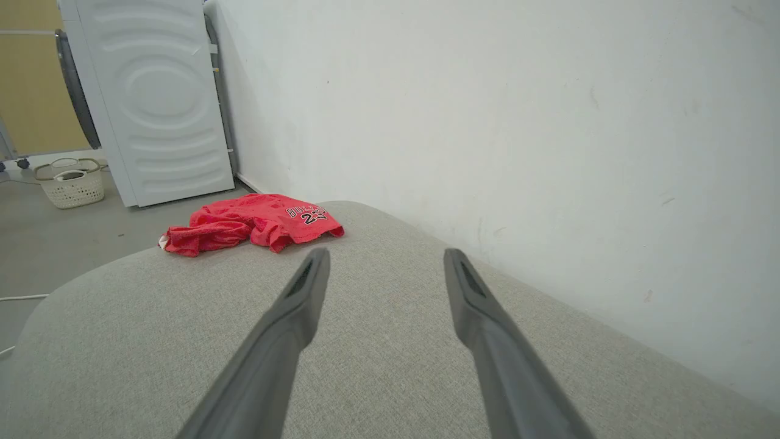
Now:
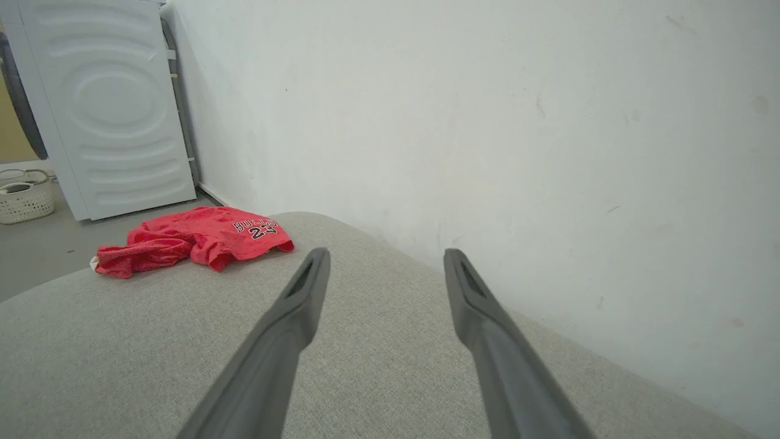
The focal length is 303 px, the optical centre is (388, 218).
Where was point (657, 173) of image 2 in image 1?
[716, 165]
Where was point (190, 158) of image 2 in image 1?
[229, 149]
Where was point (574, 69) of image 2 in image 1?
[632, 59]
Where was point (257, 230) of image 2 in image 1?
[309, 216]
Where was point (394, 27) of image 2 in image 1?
[442, 18]
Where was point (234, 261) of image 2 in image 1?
[291, 243]
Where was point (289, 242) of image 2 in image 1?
[339, 228]
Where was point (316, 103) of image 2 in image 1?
[357, 96]
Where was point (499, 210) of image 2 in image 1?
[545, 201]
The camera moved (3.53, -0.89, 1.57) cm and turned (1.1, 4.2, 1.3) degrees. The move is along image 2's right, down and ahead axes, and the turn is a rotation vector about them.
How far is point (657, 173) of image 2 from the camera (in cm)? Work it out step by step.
Match in image 1: (716, 165)
Lens distortion: too large to triangulate
Depth ~ 31.5 cm
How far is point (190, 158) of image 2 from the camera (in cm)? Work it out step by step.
Match in image 1: (229, 149)
Lens distortion: small
With the camera's turn undone = (229, 149) rotated by (-1.1, -4.2, -1.3) degrees = (199, 156)
Disparity in x = 199 - 190 = 9 px, too small to triangulate
Depth ~ 141.0 cm
